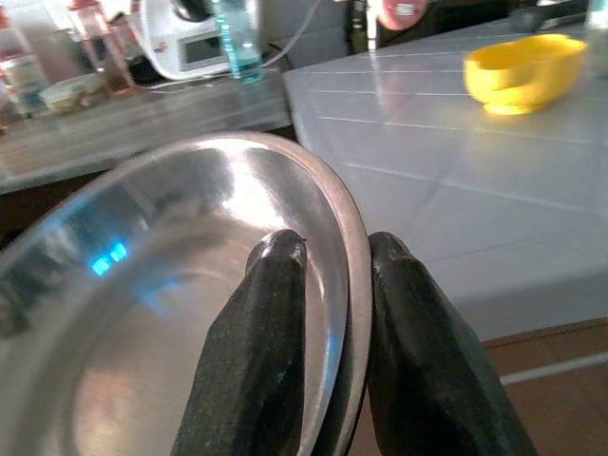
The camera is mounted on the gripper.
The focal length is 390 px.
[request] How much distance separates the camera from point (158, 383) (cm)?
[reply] Roughly 14.4 cm
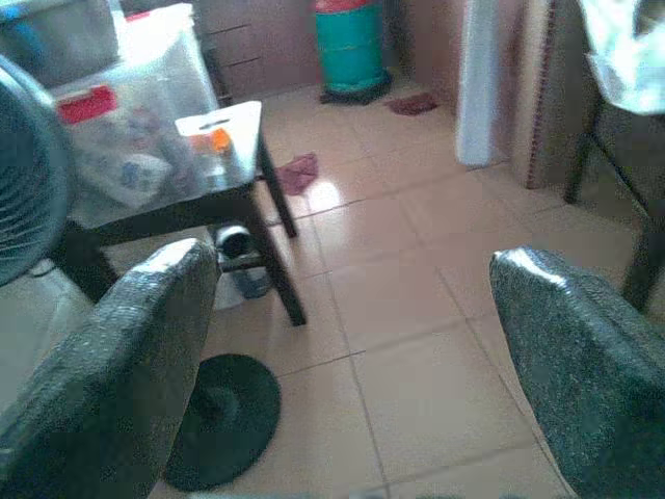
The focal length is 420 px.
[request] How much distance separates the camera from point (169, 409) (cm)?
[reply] Roughly 7.3 cm
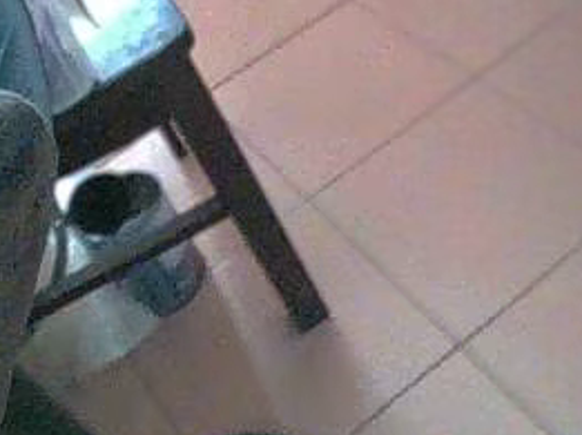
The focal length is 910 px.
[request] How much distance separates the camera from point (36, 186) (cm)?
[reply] Roughly 9.8 cm
